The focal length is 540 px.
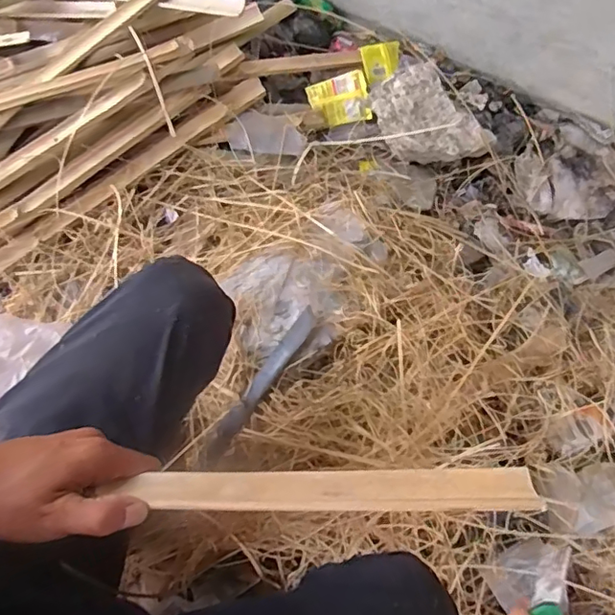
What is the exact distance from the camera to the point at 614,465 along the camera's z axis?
89.2 centimetres

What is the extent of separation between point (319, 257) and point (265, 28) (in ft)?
1.74

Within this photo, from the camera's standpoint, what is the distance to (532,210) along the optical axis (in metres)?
1.07

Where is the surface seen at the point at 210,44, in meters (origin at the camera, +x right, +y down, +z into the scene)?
(-0.187, -0.505, 1.045)

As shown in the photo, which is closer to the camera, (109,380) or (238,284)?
(109,380)

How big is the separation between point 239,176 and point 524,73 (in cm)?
60.6

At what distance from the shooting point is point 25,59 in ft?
3.14

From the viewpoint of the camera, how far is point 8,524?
1.108ft

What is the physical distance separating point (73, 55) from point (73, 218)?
0.29 metres

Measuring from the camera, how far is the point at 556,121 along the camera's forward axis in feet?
3.61

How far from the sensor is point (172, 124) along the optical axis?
3.254 feet

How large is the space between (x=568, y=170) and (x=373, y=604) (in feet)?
3.08

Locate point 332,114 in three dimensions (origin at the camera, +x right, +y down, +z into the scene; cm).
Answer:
(5.2, -39.3, 110.6)

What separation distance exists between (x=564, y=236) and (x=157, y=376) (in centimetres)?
88.5

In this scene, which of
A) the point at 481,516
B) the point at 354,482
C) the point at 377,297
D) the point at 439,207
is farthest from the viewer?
the point at 439,207

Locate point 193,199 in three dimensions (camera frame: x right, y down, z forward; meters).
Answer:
(-0.201, -0.191, 0.962)

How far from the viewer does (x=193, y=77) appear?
0.97 metres

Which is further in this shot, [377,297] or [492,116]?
[492,116]

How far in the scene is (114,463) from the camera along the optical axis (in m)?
0.38

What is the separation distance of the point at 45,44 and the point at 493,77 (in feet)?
2.84

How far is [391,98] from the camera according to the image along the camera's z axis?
3.421 ft

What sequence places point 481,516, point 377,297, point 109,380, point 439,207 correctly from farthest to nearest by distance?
point 439,207, point 377,297, point 481,516, point 109,380

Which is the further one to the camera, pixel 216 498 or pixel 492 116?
pixel 492 116
